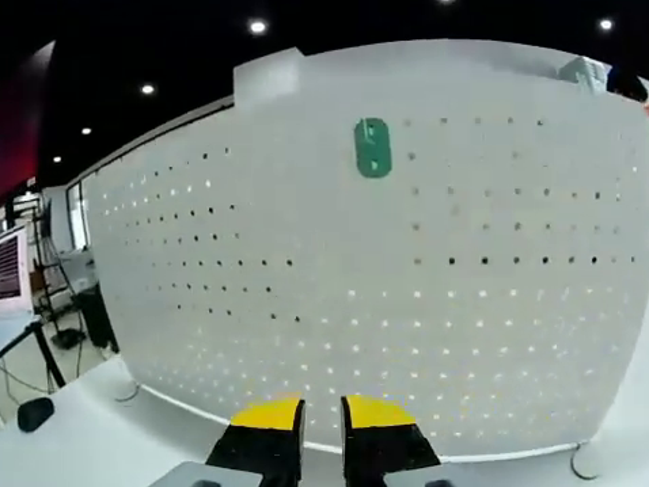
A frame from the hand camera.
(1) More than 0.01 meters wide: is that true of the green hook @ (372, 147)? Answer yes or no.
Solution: yes
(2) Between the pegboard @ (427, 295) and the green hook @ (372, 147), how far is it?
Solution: 0.118 meters or so.
